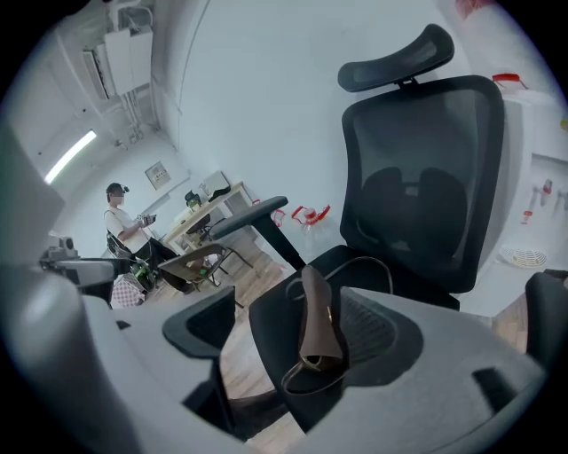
Comparing point (212, 115) and point (268, 231), the more distant object is point (212, 115).
Seen from the camera, of point (225, 152) and the armrests at pixel (252, 216) the further one is point (225, 152).
Of point (295, 341) and point (245, 105), the camera is closer to point (295, 341).
From the lens, point (318, 280) is about 23.6 centimetres away.
distance from the armrests at pixel (252, 216) to point (161, 209) is roughly 366.6 centimetres
From the viewpoint of this photo, point (161, 209) is 256.2 centimetres away.
